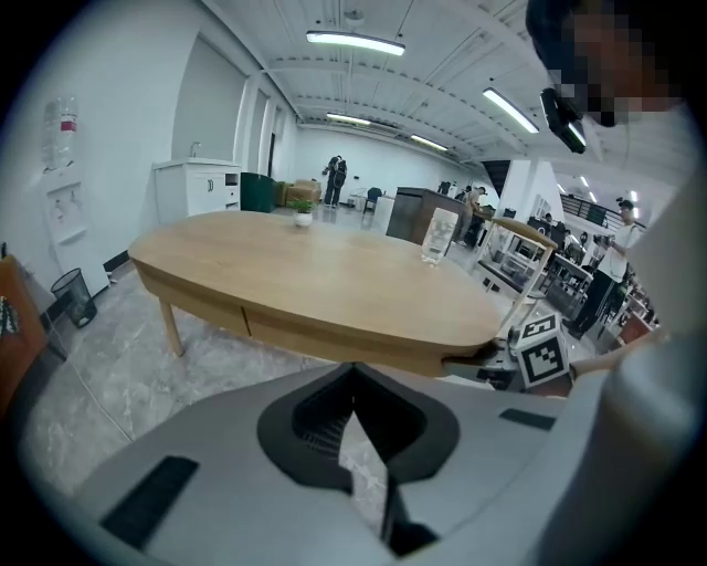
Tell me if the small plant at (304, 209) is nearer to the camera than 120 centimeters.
yep

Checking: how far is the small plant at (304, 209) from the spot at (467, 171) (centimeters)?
roughly 627.1 centimeters

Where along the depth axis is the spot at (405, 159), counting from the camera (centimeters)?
roughly 413.6 centimeters

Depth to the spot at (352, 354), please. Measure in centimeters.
roughly 25.1 centimeters

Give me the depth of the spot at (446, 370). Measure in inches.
roughly 9.2 inches

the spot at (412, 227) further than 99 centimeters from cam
yep

